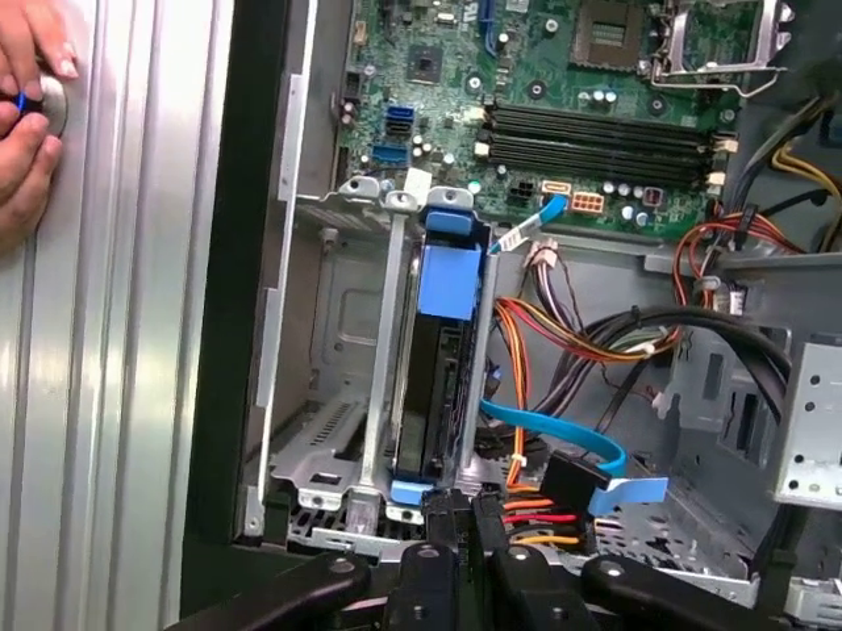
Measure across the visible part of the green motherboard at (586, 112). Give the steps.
Actual span: about 24.0 cm
Opposite edges: (347, 86), (733, 128)
Span in pixels = sqrt((733 - 347)^2 + (128 - 86)^2) = 388 px
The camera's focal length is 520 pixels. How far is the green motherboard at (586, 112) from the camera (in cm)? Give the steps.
Depth = focal length * actual span / span in pixels = 520 * 24.0 / 388 = 32.2 cm
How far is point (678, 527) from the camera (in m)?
0.25
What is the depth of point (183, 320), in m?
0.36
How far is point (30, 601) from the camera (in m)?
0.39
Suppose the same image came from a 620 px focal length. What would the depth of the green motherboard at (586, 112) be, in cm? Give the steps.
Depth = focal length * actual span / span in pixels = 620 * 24.0 / 388 = 38.4 cm
